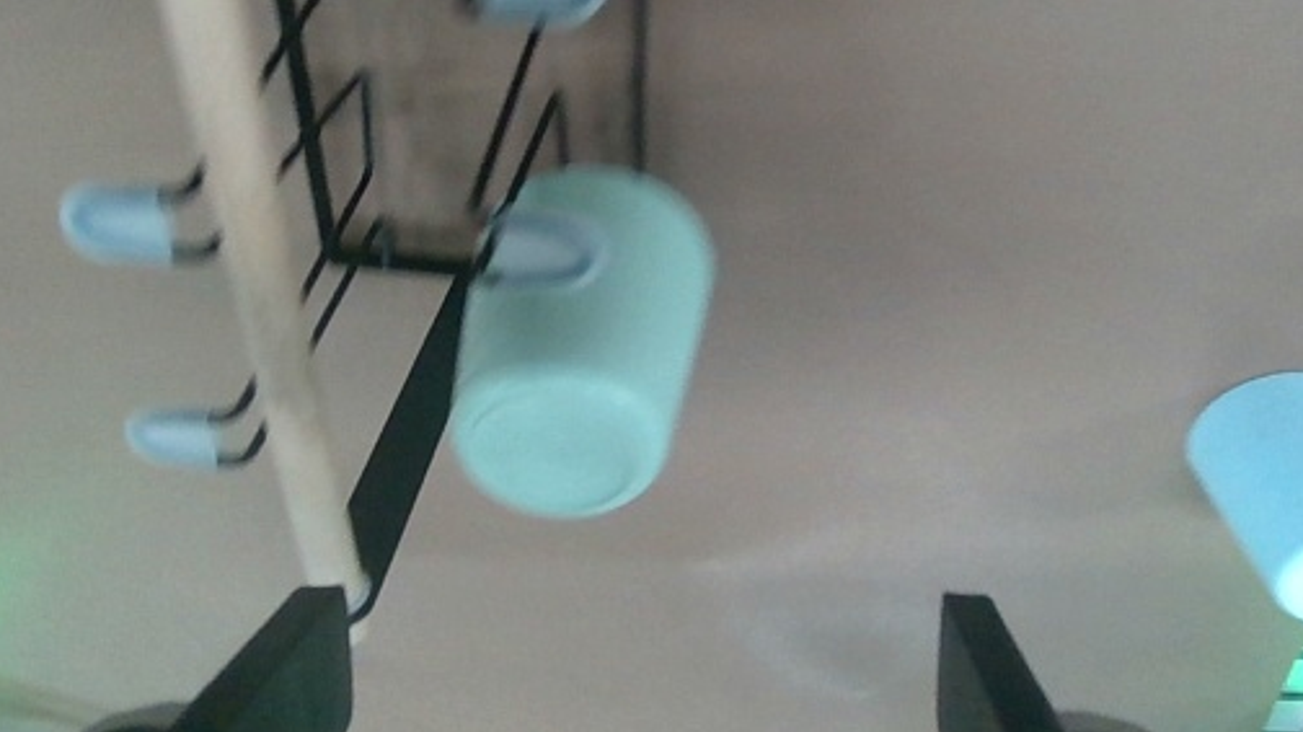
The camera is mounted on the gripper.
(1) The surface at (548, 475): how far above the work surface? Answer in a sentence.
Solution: It's 14.6 cm up.
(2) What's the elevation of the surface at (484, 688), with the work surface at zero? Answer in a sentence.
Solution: Its height is 0.0 cm.
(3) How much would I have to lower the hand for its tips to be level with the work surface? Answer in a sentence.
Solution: The drop is 23.8 cm.
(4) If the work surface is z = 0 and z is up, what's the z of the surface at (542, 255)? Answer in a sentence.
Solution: It's 15.2 cm up.
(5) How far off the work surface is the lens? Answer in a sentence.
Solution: It's 34.0 cm up.
